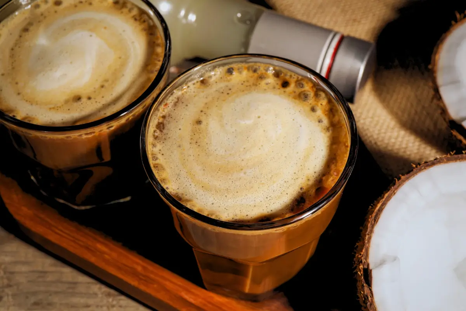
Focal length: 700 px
Quick one: is the glass rim at x=268, y=223 under 4.5 centimetres wide? Answer yes or no. No
From this photo, how wide is the glass of coffee at x=251, y=166, in cm? Leave out the unit. 8.2
How wide must the gripper open to fit around the milk foam swirl at x=240, y=147, in cm? Leave out the unit. 7.8
The length of the silver metal bottle cap at x=316, y=49 is what, in cm? Leave out the unit. 6.3
At what distance from the camera does the glass of coffee at x=251, y=166 appear, in cm? Leave out the unit. 26.9
Please compute the straight-line distance between the silver metal bottle cap at x=316, y=49 and the glass of coffee at x=251, y=166. Give it in cm. Leave out the unit. 10.5
If I'm looking through this camera, how far away is the ridged glass cup at x=252, y=242, in cm? Leave out the unit. 25.9
